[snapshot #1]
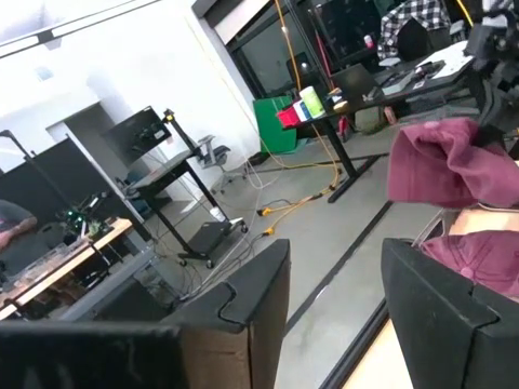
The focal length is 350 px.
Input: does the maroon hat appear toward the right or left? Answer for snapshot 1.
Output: right
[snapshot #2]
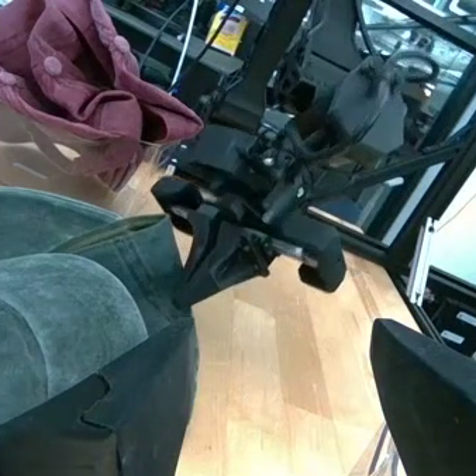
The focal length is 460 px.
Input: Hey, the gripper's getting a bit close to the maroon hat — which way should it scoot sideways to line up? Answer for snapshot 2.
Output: left
